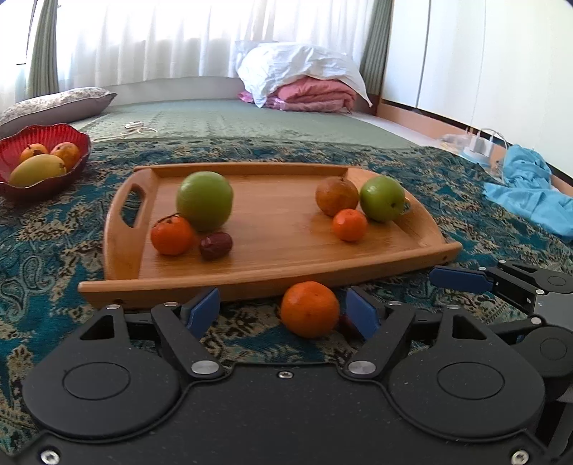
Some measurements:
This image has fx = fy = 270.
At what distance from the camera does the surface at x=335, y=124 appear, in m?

1.047

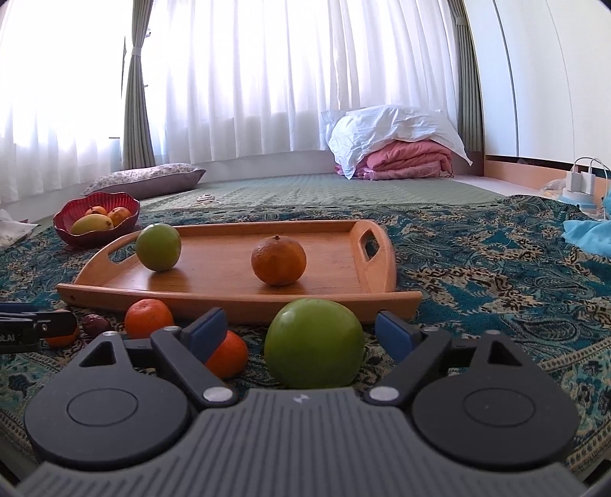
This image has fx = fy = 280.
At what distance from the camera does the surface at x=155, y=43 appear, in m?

1.446

